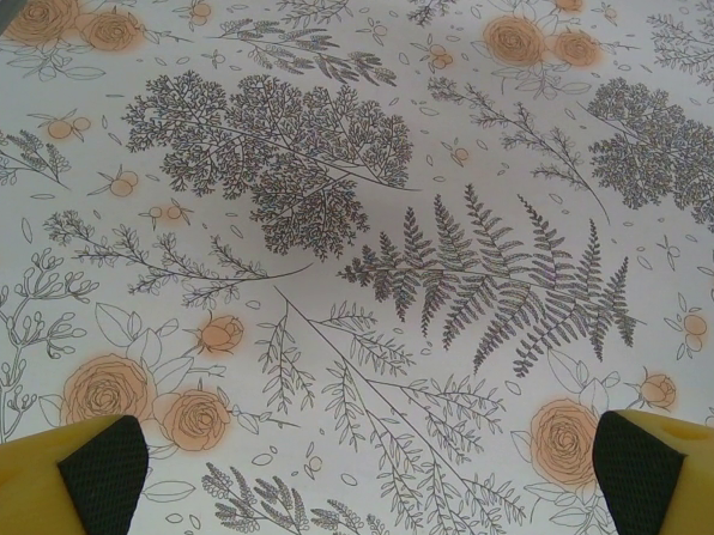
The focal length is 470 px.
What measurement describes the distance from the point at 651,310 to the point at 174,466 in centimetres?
25.1

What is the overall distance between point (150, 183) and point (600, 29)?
0.30 m

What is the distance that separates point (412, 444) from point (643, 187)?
7.90 inches

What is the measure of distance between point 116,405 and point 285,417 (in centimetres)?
7.6

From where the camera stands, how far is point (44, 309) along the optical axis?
218 mm

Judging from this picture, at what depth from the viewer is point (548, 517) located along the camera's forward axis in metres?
0.21

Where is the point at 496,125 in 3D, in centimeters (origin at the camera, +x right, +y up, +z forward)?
(8.2, 8.4, 27.3)

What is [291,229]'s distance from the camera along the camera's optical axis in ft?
0.79

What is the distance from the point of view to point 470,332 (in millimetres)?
235

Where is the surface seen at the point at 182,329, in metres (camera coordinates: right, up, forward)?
(-0.083, -0.030, 0.221)

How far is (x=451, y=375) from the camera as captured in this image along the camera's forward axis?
0.23 meters

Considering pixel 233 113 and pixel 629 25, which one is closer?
pixel 233 113

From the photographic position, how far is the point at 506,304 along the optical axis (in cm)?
24.1

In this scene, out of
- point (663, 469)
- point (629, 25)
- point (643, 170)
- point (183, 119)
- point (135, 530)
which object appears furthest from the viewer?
point (629, 25)

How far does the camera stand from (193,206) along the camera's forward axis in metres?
0.24

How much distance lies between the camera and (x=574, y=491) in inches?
8.57

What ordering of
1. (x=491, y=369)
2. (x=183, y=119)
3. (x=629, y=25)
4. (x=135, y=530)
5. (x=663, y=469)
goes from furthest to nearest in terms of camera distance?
(x=629, y=25), (x=183, y=119), (x=491, y=369), (x=135, y=530), (x=663, y=469)

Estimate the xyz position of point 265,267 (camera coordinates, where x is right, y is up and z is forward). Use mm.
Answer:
(-46, 0, 234)

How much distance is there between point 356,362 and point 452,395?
0.161ft

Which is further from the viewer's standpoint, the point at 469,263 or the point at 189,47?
the point at 189,47

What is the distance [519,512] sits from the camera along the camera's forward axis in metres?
0.21

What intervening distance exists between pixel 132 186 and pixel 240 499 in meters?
0.16

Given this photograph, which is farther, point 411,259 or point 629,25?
point 629,25
